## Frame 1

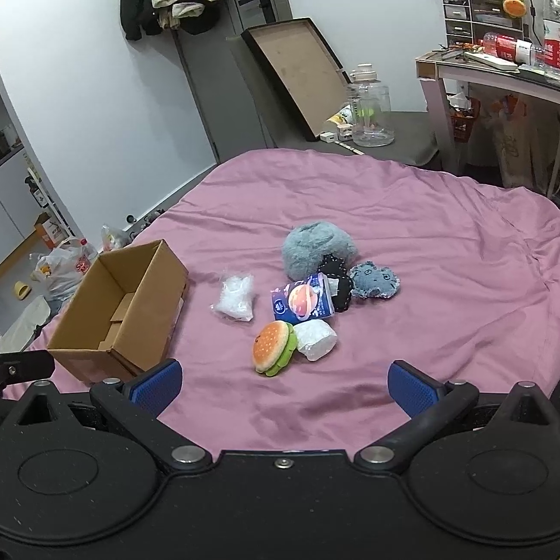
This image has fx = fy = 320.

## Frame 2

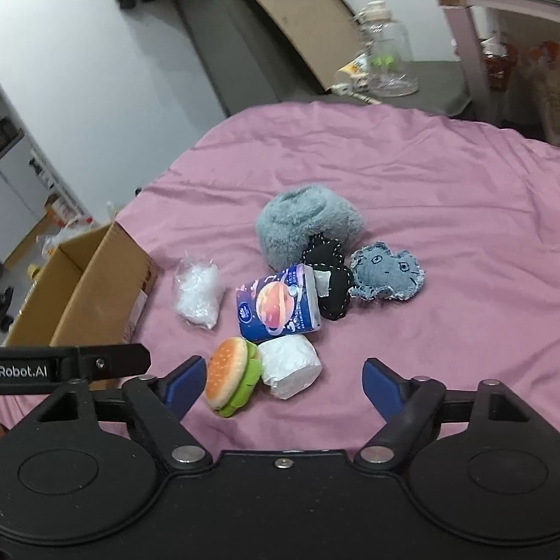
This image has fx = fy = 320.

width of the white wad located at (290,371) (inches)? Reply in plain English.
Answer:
Best guess: 1.8 inches.
